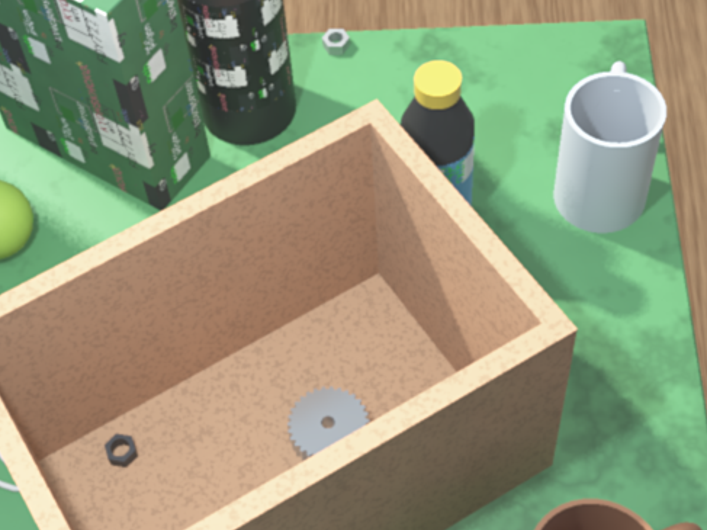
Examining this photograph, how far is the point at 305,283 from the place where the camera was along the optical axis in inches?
35.49

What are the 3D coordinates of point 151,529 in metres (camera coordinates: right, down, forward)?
(-0.131, 0.172, 0.844)

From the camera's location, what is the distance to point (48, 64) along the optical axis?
0.915 m

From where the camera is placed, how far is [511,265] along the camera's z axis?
2.445ft

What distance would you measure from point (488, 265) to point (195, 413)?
0.826 feet

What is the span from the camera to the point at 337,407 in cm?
86.9

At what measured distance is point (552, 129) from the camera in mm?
1016

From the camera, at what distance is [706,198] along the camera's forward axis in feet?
7.025

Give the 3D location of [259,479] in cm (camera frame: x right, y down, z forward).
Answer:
(-6.2, 14.1, 86.0)

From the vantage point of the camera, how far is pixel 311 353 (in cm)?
91.2

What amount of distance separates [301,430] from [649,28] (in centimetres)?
167.4

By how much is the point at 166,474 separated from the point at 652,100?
415 mm

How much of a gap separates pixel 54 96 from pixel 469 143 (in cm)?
30.5

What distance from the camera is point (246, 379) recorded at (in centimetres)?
90.3

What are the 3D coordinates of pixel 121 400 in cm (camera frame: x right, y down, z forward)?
(-15.7, 9.1, 87.7)

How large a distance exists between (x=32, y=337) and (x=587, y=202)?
0.401 meters

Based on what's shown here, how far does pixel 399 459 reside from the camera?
0.715 metres
